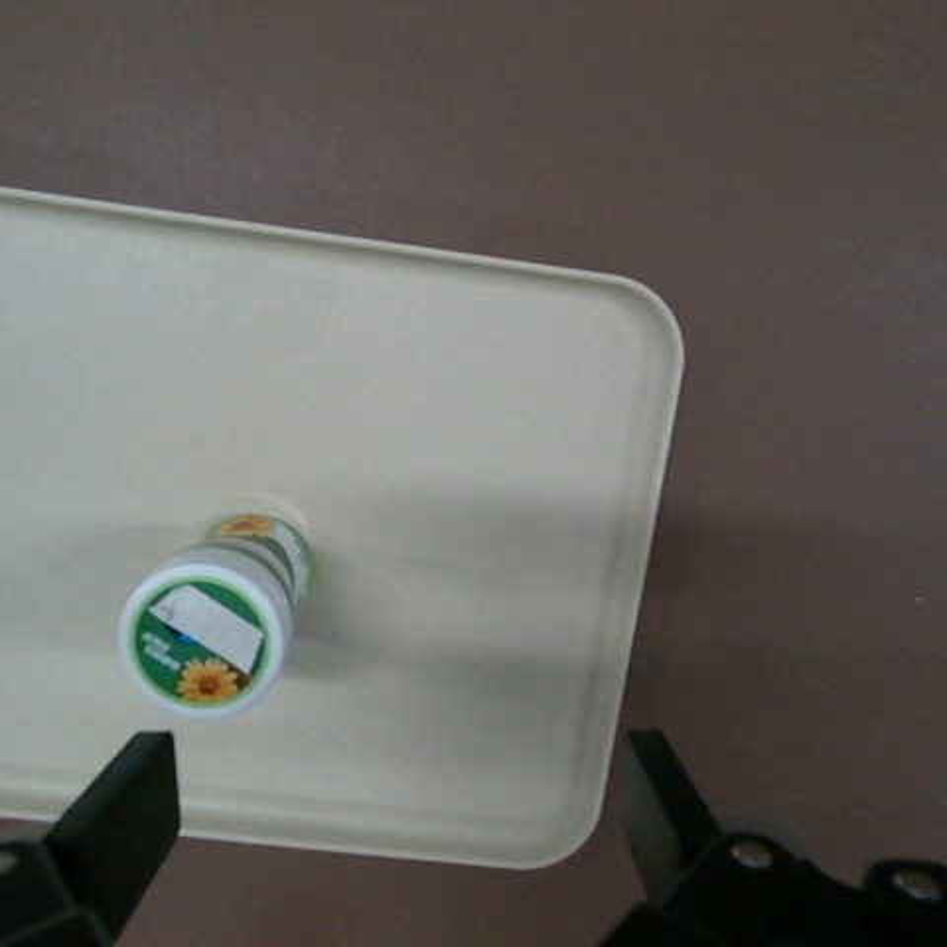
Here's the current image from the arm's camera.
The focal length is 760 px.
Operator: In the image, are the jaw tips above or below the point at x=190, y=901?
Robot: Above.
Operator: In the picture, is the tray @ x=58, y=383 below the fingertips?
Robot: No.
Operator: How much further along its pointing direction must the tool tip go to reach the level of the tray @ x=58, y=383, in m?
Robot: About 0.172 m.
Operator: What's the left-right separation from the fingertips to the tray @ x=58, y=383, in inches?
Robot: Left by 6.1 in.
